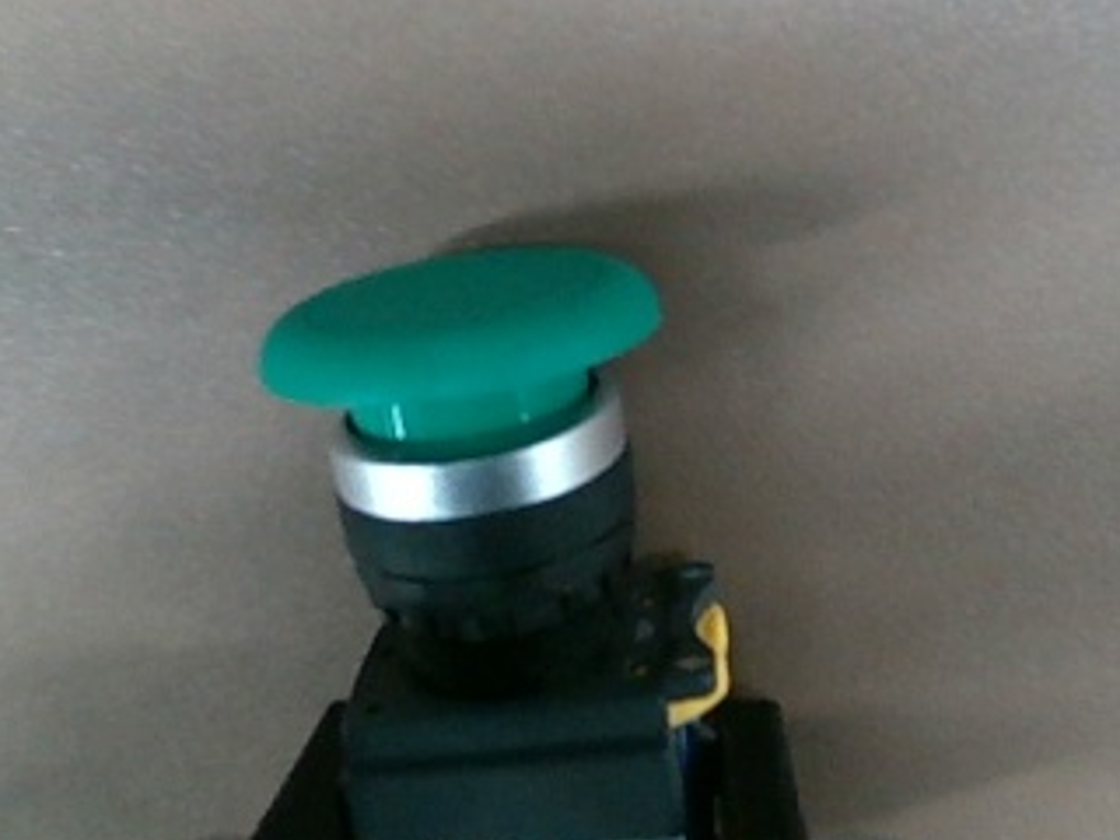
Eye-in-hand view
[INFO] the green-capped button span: 3.9 cm.
